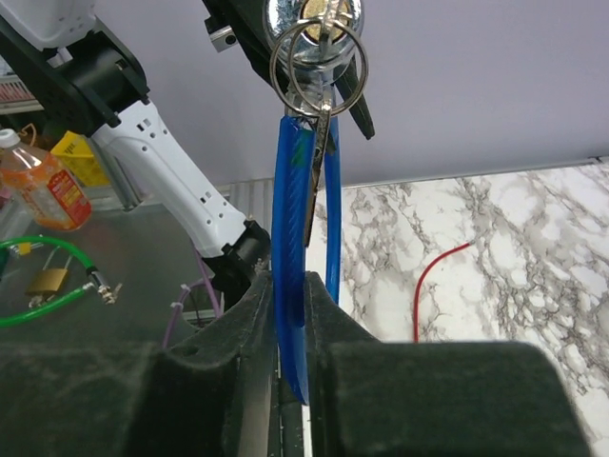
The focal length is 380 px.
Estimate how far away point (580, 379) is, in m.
0.472
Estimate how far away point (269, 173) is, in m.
0.785
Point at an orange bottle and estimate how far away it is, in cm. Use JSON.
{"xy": [38, 186], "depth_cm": 63.7}
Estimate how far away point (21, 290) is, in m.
0.633
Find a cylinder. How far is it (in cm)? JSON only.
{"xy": [314, 14], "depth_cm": 15.5}
